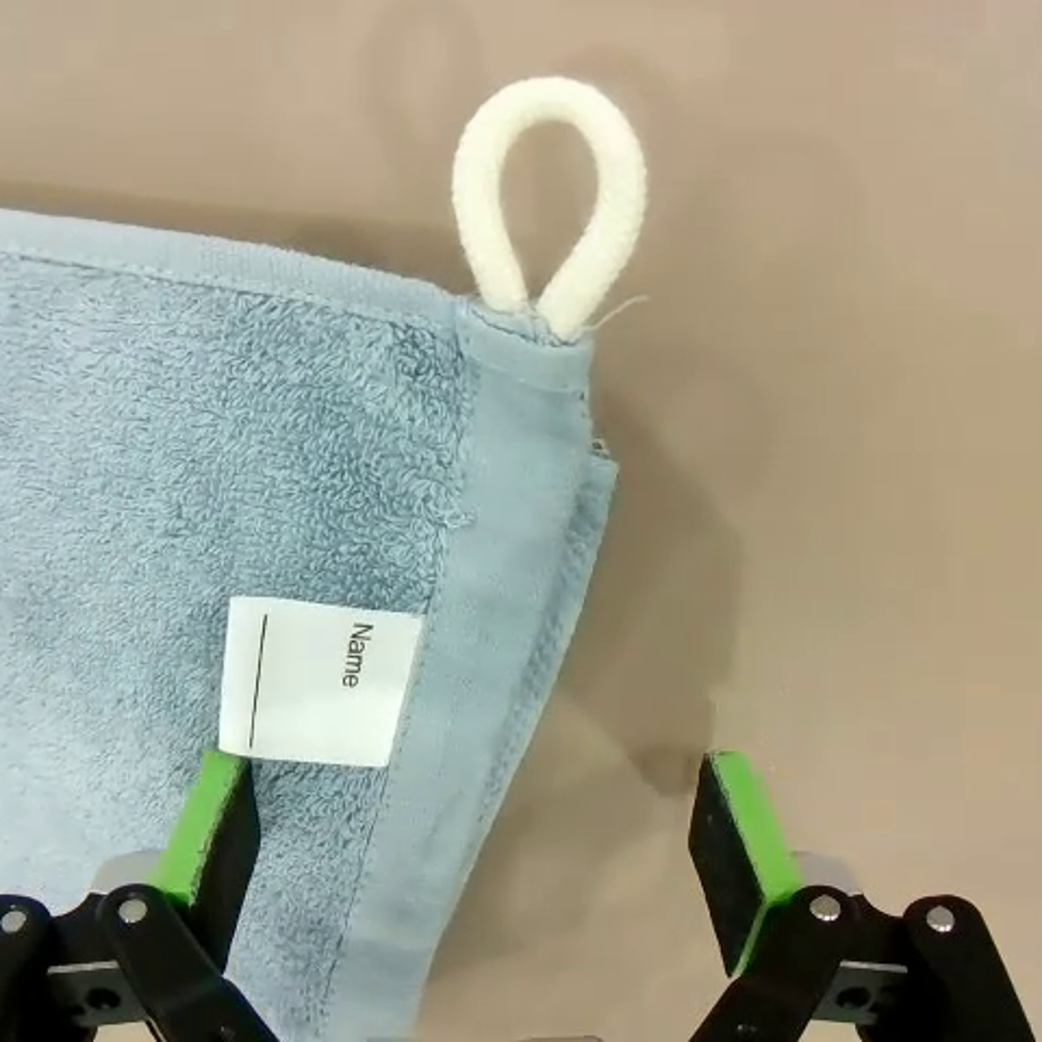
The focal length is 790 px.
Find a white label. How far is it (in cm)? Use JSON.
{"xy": [318, 674], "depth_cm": 13.6}
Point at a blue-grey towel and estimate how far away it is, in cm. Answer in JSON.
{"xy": [72, 433], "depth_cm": 12.3}
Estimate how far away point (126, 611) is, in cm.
13.4
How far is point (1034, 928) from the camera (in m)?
0.17
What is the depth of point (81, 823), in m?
0.15
